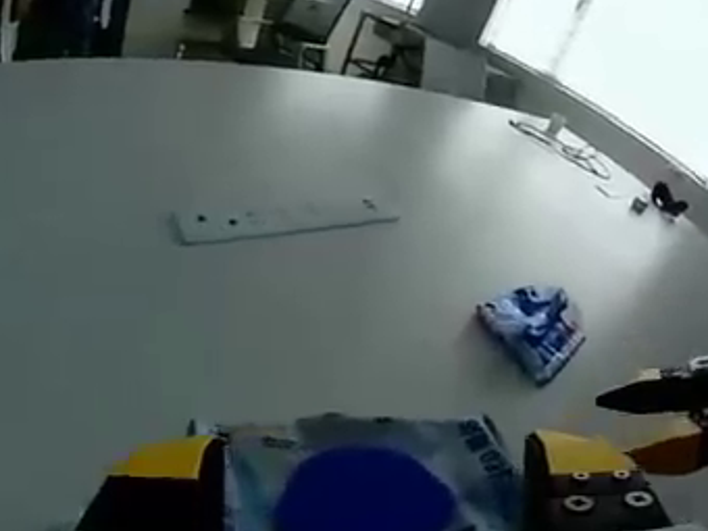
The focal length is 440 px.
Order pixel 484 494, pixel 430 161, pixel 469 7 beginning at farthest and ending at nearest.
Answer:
pixel 469 7 > pixel 430 161 > pixel 484 494

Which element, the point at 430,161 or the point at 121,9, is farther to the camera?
the point at 121,9

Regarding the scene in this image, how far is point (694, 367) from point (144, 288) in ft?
1.39

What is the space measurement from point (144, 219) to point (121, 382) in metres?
0.19

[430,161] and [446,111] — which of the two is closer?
[430,161]

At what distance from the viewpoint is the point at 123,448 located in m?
0.23

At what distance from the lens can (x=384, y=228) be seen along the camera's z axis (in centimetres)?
54.8

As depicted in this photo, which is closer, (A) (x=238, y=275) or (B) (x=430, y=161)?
(A) (x=238, y=275)

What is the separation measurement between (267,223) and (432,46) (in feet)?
4.22

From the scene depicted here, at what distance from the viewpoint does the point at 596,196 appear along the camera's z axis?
3.557 ft

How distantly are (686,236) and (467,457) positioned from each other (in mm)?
1459

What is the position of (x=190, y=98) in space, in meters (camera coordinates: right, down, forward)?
(-0.284, -0.282, 0.680)

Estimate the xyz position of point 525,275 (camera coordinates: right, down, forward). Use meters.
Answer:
(0.237, 0.016, 0.576)

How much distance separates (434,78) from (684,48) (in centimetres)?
162.5

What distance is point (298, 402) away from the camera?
31.2 centimetres

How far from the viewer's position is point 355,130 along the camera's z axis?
0.80 metres

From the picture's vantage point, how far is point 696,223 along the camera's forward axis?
1818 millimetres

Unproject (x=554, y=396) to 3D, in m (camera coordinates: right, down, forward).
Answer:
(0.203, 0.136, 0.400)

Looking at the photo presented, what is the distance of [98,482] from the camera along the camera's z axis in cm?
21.0

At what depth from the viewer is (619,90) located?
2.08 m

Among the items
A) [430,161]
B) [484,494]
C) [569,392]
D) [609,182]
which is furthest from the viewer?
[609,182]

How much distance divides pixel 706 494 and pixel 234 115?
870 millimetres

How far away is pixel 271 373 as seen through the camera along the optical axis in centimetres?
32.5
